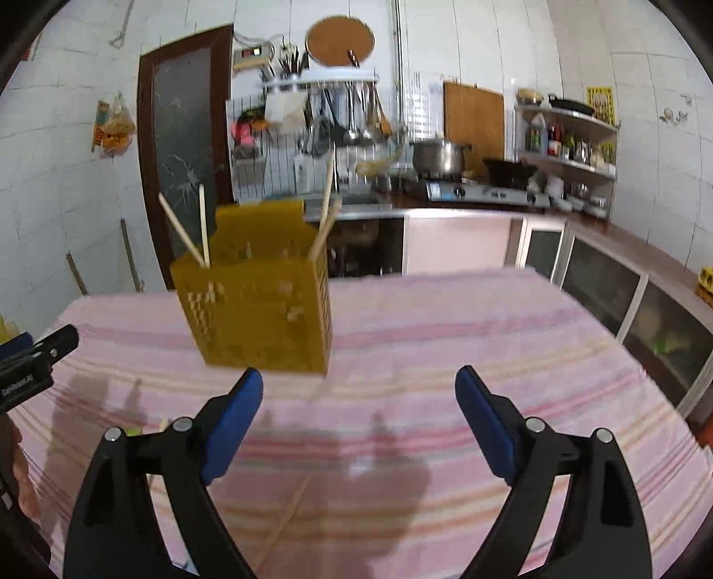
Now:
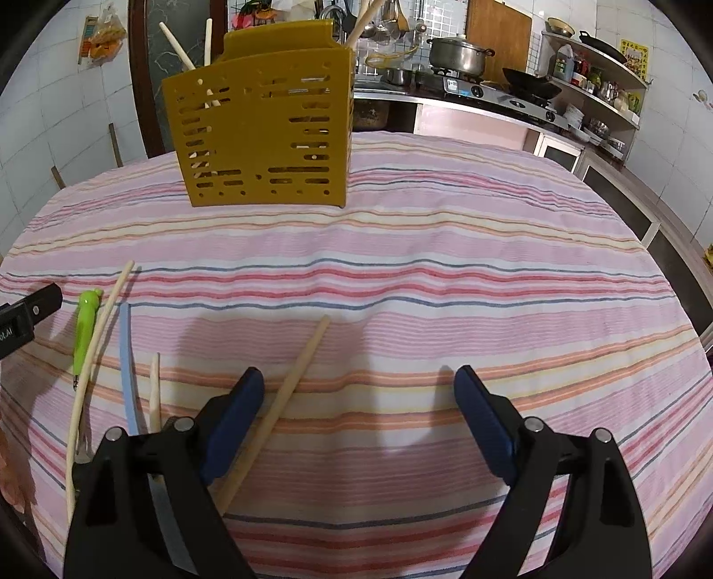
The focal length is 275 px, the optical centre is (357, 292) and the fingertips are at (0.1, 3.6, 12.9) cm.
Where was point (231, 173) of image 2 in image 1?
[235, 349]
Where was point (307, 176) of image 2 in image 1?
[293, 356]
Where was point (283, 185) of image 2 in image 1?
[276, 361]
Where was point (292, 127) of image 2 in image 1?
[276, 322]
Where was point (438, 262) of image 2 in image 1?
[394, 428]
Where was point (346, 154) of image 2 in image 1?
[322, 338]
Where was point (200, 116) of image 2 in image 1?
[205, 303]
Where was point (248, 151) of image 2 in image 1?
[246, 334]
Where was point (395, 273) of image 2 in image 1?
[361, 440]
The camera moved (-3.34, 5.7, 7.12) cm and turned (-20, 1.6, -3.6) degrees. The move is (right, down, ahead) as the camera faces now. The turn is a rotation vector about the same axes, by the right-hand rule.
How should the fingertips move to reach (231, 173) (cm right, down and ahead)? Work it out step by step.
Match in image 1: (235, 349)
Lens distortion: too large to triangulate
Depth by eye ~ 19.9 cm
Right of the camera ~ -10.6 cm
Down from the camera ~ -10.0 cm
From the fingertips = (right, down, depth) - fingertips = (-10.6, -10.0, 19.9) - (0.1, 3.6, 12.9) = (-10.7, -13.6, 7.0) cm
Between the fingers? no
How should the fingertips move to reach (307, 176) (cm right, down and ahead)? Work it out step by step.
Match in image 1: (293, 356)
Lens distortion: too large to triangulate
Depth by eye ~ 20.3 cm
Right of the camera ~ -4.0 cm
Down from the camera ~ -9.2 cm
From the fingertips = (right, down, depth) - fingertips = (-4.0, -9.2, 20.3) - (0.1, 3.6, 12.9) = (-4.1, -12.8, 7.4) cm
Between the fingers? no
